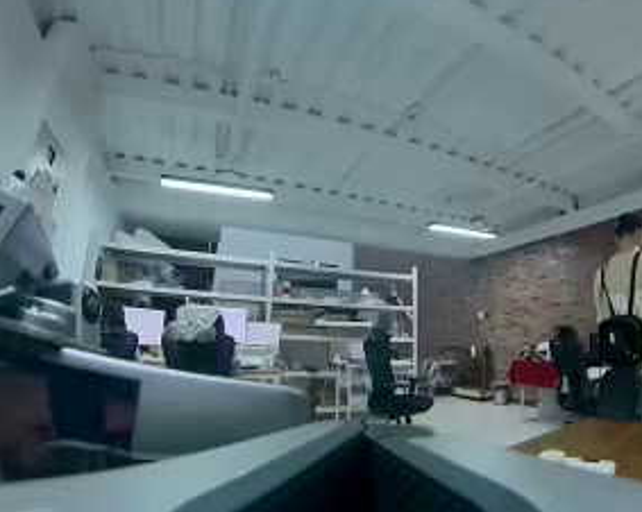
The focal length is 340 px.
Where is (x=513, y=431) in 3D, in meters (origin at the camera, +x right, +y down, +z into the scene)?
(1.876, 1.769, 2.855)

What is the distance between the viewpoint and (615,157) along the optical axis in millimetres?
2785

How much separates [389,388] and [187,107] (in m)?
2.94

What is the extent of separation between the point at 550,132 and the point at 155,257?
434.8 centimetres

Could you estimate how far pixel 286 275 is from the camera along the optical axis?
4.20m

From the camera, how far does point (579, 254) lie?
3518mm

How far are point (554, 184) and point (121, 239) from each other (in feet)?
17.37

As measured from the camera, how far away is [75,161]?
2292 millimetres

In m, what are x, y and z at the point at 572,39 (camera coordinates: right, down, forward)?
(1.571, -1.407, 1.623)

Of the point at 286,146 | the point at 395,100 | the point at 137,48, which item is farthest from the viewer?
the point at 286,146

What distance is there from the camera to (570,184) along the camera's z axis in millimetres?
3493

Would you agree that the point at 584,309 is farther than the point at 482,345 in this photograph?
No

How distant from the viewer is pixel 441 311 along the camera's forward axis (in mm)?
5172

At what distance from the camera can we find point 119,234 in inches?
154.01

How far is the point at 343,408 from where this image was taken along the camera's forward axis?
144.02 inches

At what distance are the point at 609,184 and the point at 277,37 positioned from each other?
4.07m

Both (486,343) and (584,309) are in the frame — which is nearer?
(584,309)

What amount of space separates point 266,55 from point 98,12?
3.675 ft

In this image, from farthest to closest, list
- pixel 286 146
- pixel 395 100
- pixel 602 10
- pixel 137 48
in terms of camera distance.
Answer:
pixel 286 146
pixel 395 100
pixel 137 48
pixel 602 10

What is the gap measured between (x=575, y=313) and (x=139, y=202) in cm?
556.6

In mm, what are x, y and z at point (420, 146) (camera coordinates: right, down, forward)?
(932, -1050, 3064)

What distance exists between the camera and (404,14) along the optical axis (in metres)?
1.73

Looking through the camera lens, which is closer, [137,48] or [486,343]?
[137,48]
